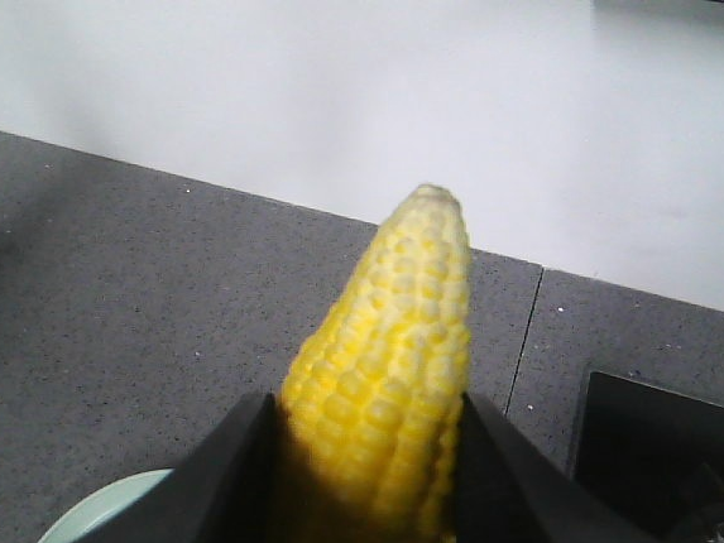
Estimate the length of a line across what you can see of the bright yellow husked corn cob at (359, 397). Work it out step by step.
Real size: about 3.3 cm
Endpoints: (283, 387), (461, 412)
Apparent size = sqrt((461 - 283)^2 + (412 - 387)^2) = 180 px
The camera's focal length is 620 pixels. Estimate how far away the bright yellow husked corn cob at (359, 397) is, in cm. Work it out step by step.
Distance from the camera = focal length * real size / apparent size = 620 * 3.3 / 180 = 11.4 cm
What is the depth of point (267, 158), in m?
0.65
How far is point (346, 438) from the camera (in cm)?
10.4
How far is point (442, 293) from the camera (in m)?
0.11
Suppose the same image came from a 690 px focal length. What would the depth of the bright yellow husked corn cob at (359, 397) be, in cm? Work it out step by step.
Distance from the camera = focal length * real size / apparent size = 690 * 3.3 / 180 = 12.7 cm
